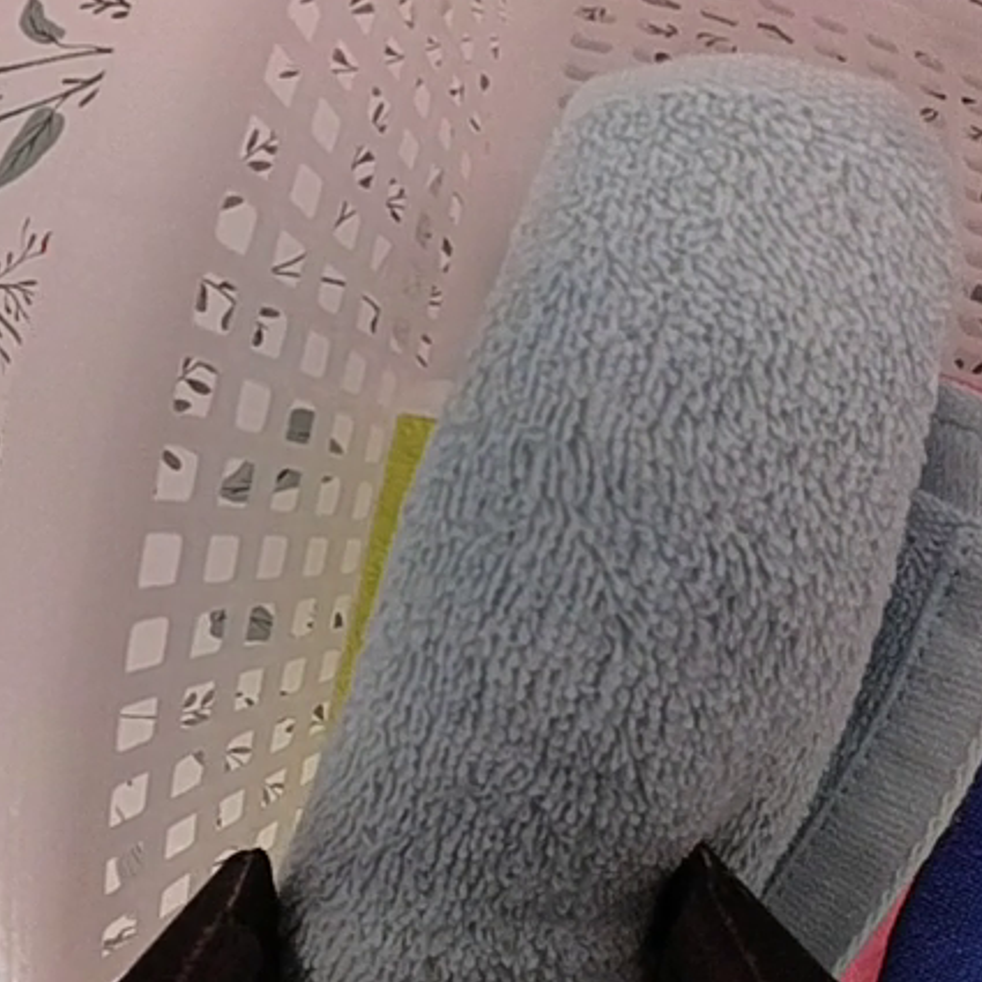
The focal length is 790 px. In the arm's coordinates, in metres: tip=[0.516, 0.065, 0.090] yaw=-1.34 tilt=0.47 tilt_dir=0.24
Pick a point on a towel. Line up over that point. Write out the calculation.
Towel: at (634, 592)
Spot straight below the gripper: (466, 884)
Error right in the image ≈ 0.018 m
Error up in the image ≈ 0.041 m
Image right, in the arm's axes = (cos(yaw), sin(yaw)) = (cos(-1.34), sin(-1.34)) = (0.229, -0.973)
Image up, in the arm's axes = (-sin(yaw), cos(yaw)) = (0.973, 0.229)
Move = error right * image right + error up * image up = 0.018 * (0.229, -0.973) + 0.041 * (0.973, 0.229) = (0.044, -0.008) m
Target = tip + move = (0.516, 0.065) + (0.044, -0.008) = (0.560, 0.057) m
Distance to move = sqrt(0.044^2 + (-0.008)^2) = 0.045 m
Lined up before the move (within 0.02 m)? 0.045 >= 0.02, so no
